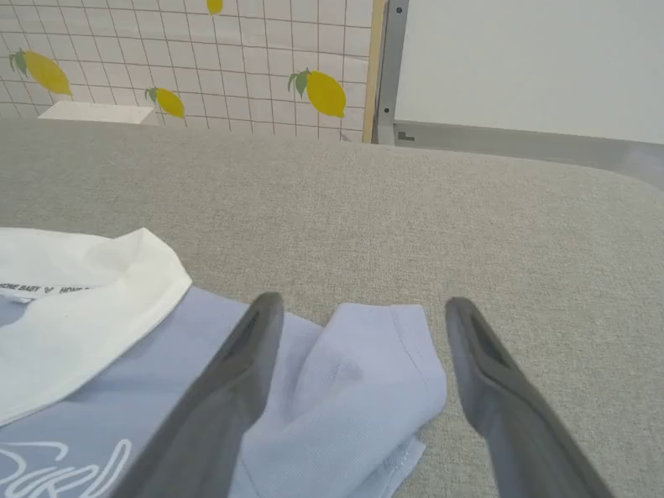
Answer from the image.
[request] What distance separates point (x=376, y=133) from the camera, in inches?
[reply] Roughly 40.4 inches.
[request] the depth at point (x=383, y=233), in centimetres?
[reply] Roughly 29.6 centimetres.
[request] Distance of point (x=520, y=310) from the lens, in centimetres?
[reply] Roughly 24.9 centimetres.
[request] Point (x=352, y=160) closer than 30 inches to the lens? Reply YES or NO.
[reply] YES.
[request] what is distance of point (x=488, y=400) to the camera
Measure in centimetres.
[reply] Roughly 7.5 centimetres.
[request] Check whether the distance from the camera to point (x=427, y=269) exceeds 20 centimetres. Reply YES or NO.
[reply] YES.
